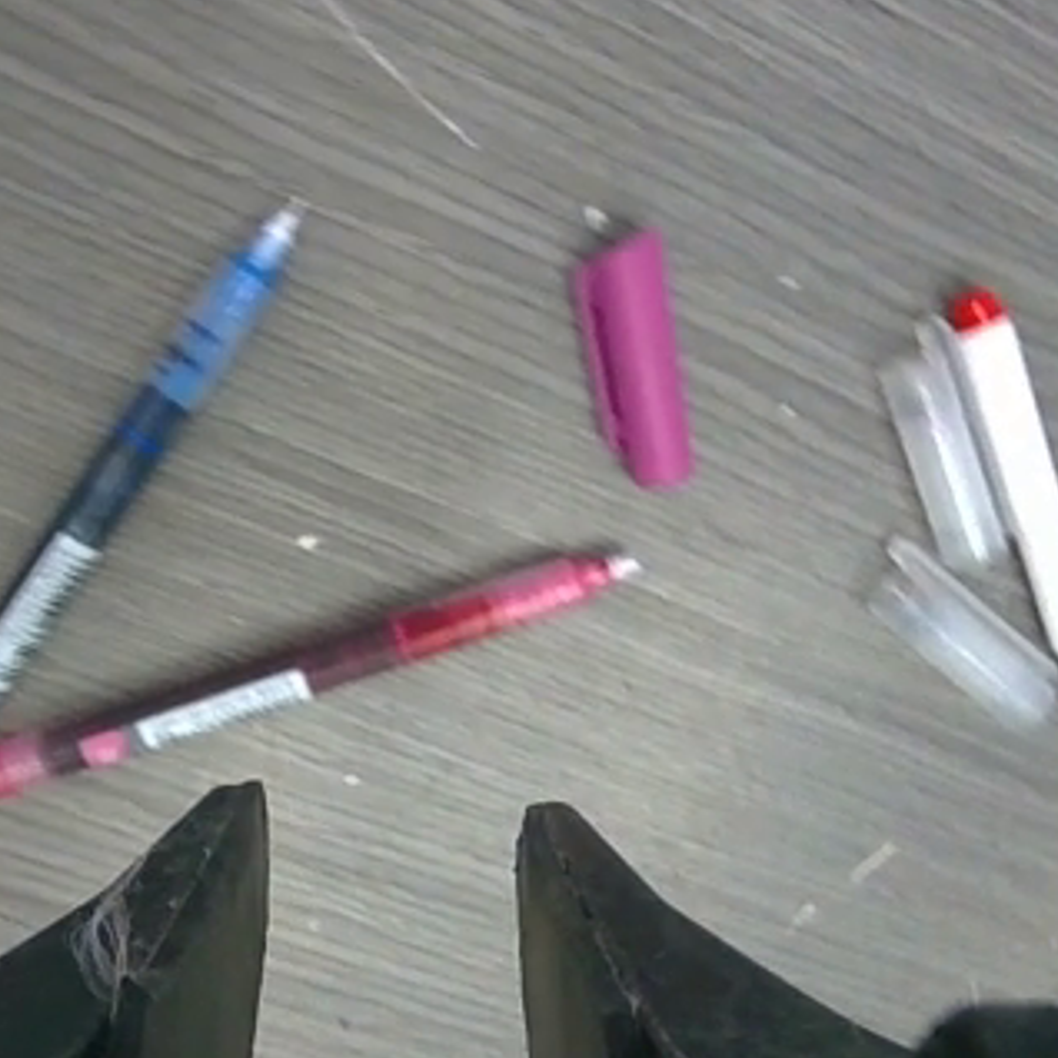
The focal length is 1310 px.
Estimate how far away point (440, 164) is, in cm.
21.2
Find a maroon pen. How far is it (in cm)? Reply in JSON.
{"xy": [301, 673], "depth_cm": 22.6}
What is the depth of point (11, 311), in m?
0.210
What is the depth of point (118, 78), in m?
0.202
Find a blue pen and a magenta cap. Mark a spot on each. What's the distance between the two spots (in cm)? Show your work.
Blue pen: pixel (94, 510), depth ≈ 21.2 cm
Magenta cap: pixel (633, 354), depth ≈ 21.5 cm
Difference in the image plane ≈ 9.2 cm
Depth difference = 21.5 − 21.2 = 0.3 cm
Total distance = √(difference in the image plane² + depth difference²) = √(9.2² + 0.3²) = 9.2 cm
